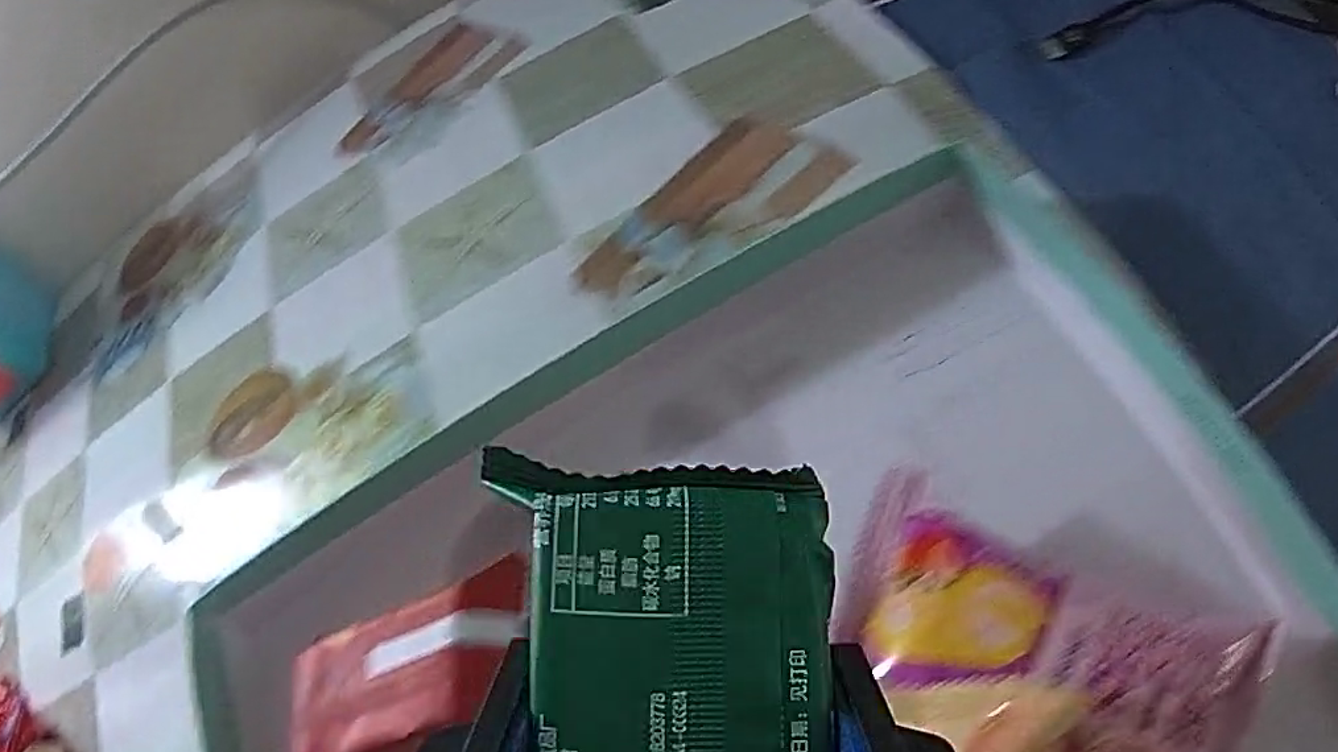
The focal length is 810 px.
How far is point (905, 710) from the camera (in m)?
0.156
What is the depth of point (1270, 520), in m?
0.164
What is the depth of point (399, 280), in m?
0.305
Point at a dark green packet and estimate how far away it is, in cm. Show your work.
Position in the image: (678, 593)
Edge pixels: (536, 722), (832, 705)
Size in pixels = sqrt((832 - 536)^2 + (722 - 705)^2) = 296 px
True size: about 3.7 cm
Distance = focal length * true size / size in pixels = 810 * 3.7 / 296 = 10.1 cm
